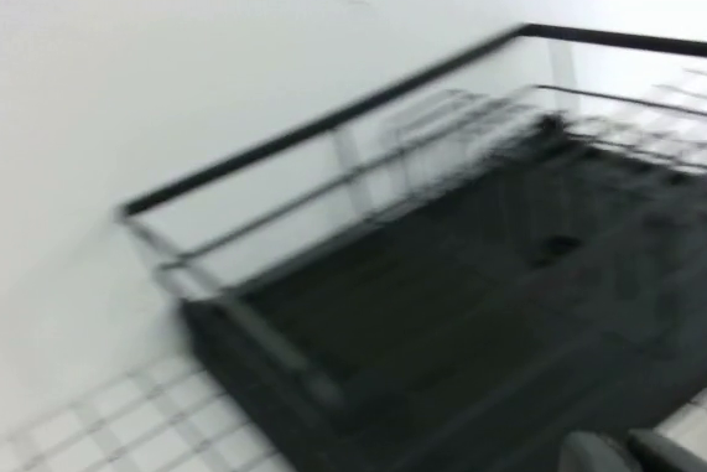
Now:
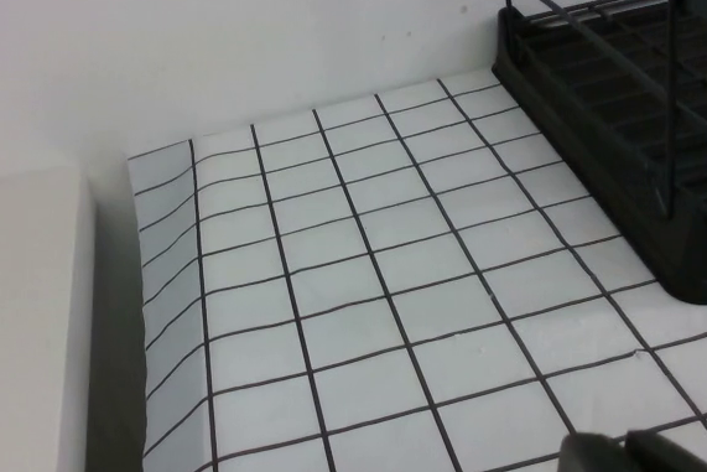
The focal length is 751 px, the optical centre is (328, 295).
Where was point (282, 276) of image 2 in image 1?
out of view
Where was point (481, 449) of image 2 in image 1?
out of view
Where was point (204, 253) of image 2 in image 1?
out of view
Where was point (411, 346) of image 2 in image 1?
out of view
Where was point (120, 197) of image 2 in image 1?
out of view
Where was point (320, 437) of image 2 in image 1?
out of view
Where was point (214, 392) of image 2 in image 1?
out of view
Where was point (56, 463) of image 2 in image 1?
out of view
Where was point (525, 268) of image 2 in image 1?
out of view
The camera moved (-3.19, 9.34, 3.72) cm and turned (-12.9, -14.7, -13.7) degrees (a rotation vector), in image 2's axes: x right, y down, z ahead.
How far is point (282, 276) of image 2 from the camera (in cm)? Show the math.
In image 1: out of view, so can't triangulate
Depth by eye ≈ 45.4 cm
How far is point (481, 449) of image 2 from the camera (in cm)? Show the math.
In image 1: out of view, so can't triangulate
Depth by eye ≈ 32.9 cm
